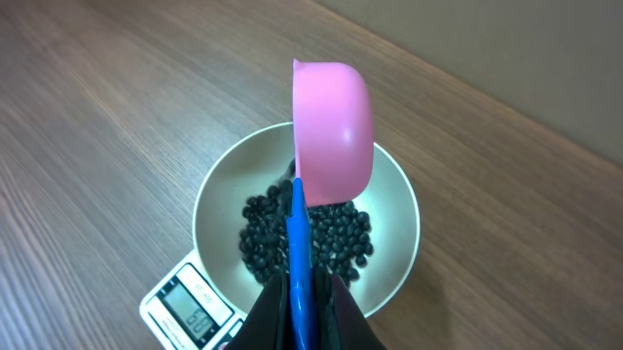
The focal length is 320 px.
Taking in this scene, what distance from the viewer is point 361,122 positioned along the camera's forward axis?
129mm

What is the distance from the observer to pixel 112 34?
49.9 cm

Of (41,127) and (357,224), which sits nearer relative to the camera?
(357,224)

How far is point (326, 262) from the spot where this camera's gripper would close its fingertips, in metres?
0.185

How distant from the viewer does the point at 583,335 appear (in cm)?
28.1

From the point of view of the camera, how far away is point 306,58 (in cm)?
46.3

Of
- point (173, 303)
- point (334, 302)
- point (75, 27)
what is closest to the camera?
point (334, 302)

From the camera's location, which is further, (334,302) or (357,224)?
(357,224)

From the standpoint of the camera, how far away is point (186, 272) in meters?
0.293

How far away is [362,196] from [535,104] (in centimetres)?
27.6

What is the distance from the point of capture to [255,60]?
0.462m

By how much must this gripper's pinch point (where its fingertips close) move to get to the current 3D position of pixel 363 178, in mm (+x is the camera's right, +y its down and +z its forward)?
(24, -33, 41)

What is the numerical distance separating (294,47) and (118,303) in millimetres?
398

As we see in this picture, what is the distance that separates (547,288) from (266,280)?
269 mm

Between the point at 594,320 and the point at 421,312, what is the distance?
0.156 m

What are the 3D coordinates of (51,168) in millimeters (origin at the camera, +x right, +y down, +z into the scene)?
(-310, -7, 377)

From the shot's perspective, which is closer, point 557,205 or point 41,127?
point 557,205

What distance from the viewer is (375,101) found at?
42.1 centimetres

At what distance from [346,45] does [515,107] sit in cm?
24.9

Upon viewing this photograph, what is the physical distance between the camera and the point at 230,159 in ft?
0.873

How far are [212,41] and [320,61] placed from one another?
17.3 centimetres

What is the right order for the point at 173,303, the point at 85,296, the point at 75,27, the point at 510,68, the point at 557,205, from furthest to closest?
1. the point at 75,27
2. the point at 510,68
3. the point at 557,205
4. the point at 85,296
5. the point at 173,303

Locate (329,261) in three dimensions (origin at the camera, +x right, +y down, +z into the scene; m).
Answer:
(0.019, 0.076, 0.275)

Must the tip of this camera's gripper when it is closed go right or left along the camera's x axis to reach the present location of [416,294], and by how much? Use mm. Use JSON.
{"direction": "right", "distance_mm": 103}

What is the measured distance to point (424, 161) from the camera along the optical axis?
0.373 metres

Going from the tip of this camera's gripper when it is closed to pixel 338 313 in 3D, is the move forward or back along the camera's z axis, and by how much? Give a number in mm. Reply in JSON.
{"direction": "back", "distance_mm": 26}

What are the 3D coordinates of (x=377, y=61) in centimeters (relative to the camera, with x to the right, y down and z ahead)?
(10.0, -16.4, 45.8)
